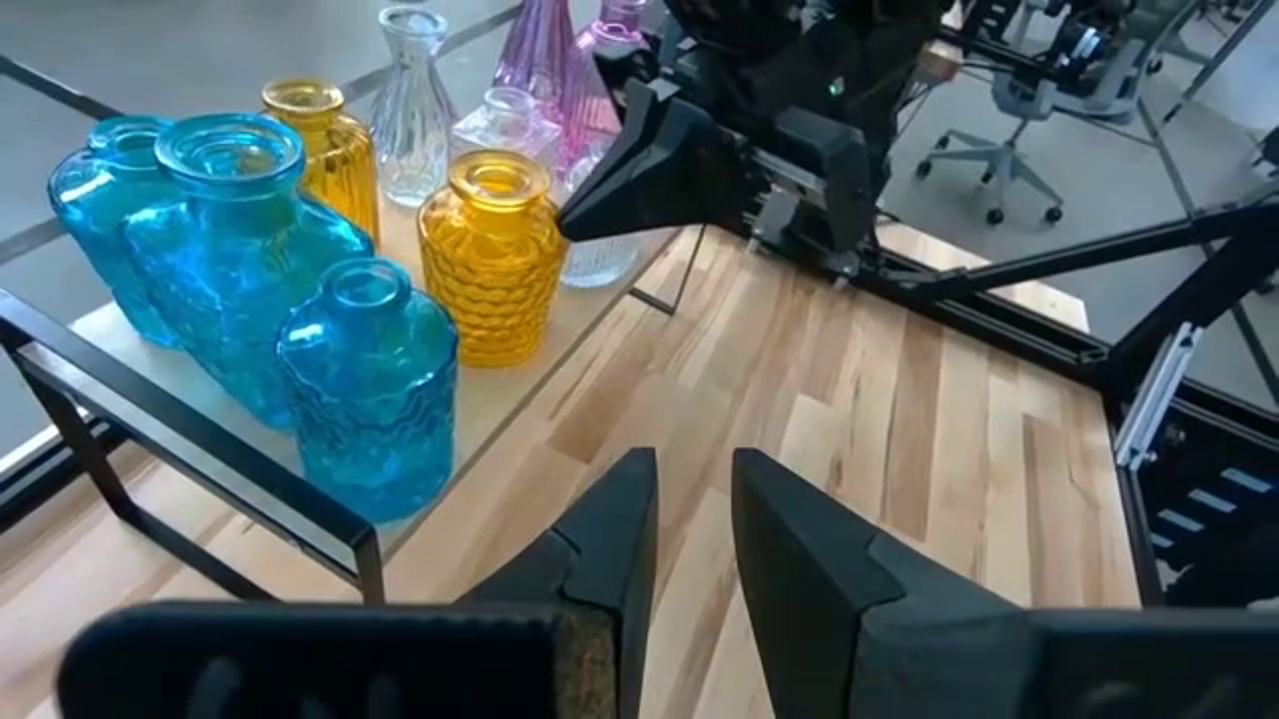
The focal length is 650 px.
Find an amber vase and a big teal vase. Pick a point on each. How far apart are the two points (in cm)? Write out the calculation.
Amber vase: pixel (494, 248), depth ≈ 30.3 cm
Big teal vase: pixel (236, 246), depth ≈ 22.7 cm
Offset in the image plane ≈ 7.5 cm
Depth offset = 30.3 − 22.7 = 7.6 cm
Total distance = √(offset in the image plane² + depth offset²) = √(7.5² + 7.6²) = 10.7 cm
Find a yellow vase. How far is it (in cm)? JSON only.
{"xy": [300, 98], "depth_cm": 30.8}
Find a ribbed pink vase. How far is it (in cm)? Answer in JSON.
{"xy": [540, 40], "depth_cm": 45.7}
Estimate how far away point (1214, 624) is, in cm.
3.6
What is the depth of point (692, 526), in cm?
47.9
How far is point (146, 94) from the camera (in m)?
2.08
